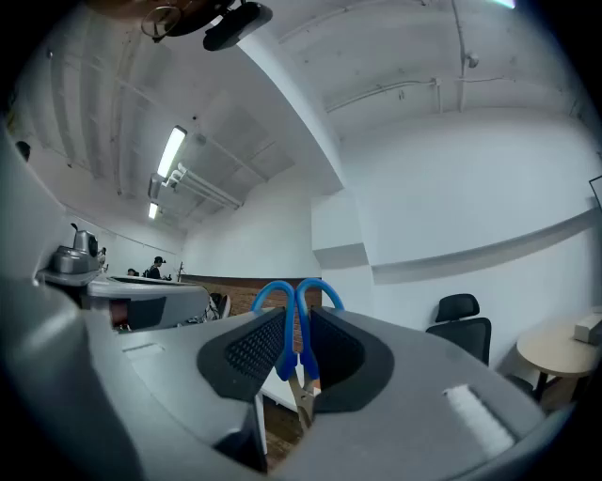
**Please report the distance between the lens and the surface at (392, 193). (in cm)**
Close to 108.3 centimeters.

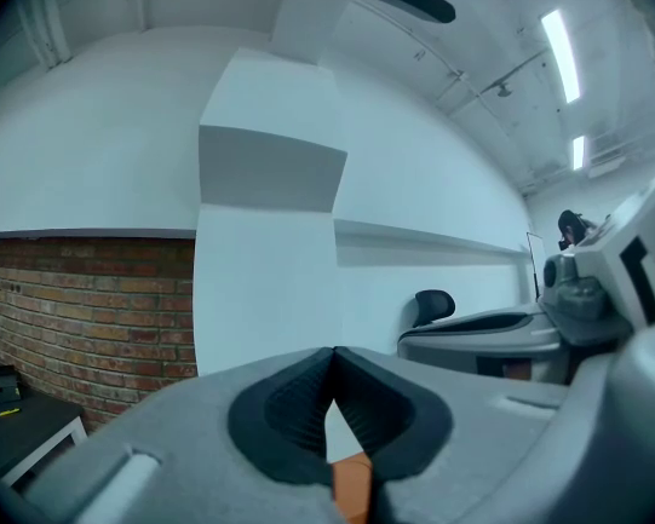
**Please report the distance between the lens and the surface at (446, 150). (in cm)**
Close to 121.5 centimeters.

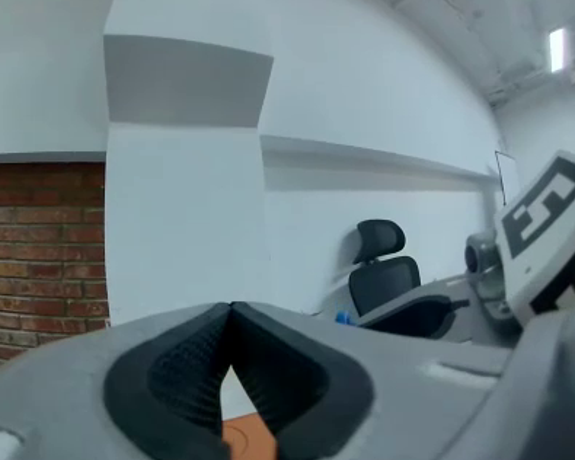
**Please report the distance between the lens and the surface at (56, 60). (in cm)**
Close to 29.7 centimeters.

